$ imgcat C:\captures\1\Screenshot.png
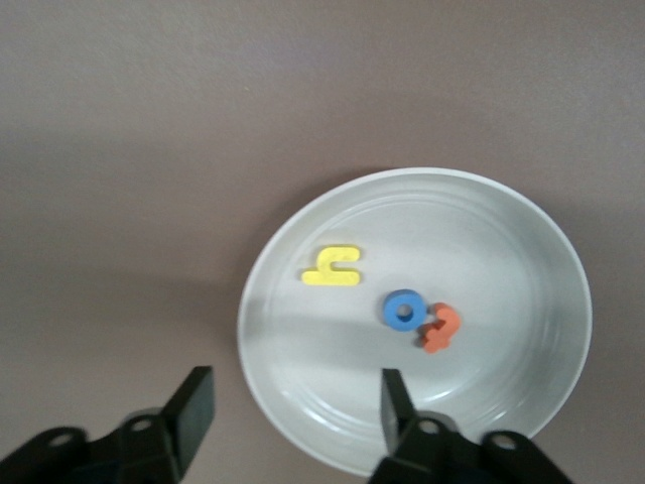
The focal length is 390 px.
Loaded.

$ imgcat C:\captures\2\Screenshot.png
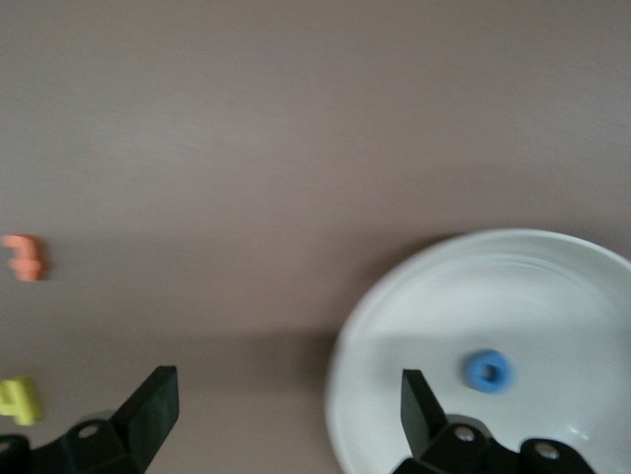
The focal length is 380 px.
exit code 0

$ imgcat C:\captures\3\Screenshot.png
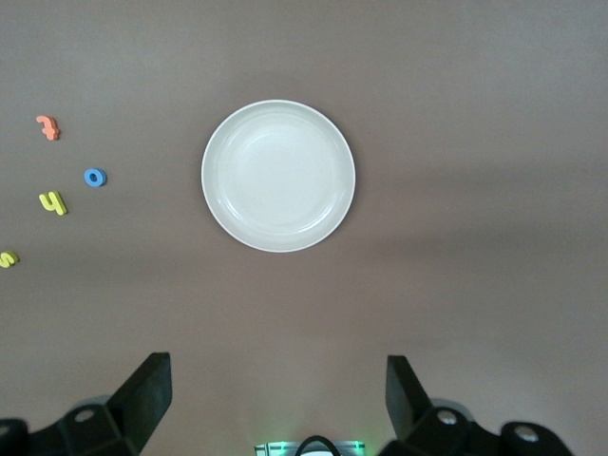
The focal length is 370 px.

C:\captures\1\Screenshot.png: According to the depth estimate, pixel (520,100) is 20.8 cm from the camera.
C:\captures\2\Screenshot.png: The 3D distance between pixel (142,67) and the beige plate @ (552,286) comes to 27.3 cm.
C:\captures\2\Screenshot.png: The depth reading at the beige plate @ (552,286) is 21.5 cm.
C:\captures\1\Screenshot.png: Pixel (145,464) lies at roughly 9.2 cm from the camera.
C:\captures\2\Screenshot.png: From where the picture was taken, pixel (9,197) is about 24.8 cm away.
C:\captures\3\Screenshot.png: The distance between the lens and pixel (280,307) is 56.2 cm.
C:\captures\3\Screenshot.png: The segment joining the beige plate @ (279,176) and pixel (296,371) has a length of 32.5 cm.
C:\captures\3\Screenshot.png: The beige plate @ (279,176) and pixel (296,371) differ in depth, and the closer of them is the beige plate @ (279,176).
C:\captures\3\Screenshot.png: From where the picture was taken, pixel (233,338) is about 58.3 cm away.
